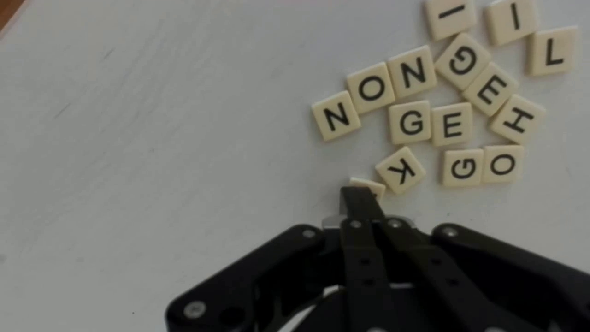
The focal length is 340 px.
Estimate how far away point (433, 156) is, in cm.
17.0
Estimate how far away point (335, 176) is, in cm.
17.4
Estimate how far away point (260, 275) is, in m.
0.098
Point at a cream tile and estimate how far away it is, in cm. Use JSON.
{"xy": [334, 113], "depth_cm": 16.0}
